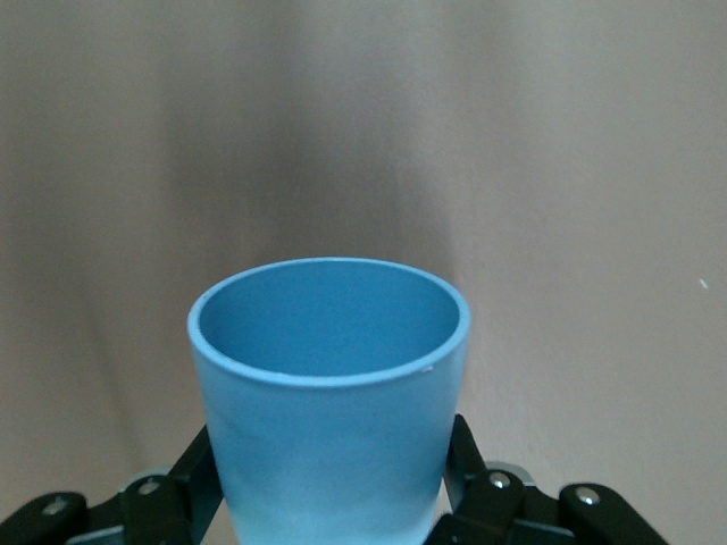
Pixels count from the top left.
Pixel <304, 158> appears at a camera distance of 21.4 cm.
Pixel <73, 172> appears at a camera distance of 22.0 cm.
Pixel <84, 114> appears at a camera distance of 22.1 cm.
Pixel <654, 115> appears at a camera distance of 20.6 cm.
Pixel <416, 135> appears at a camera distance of 21.2 cm.
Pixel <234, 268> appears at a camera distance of 21.2 cm.
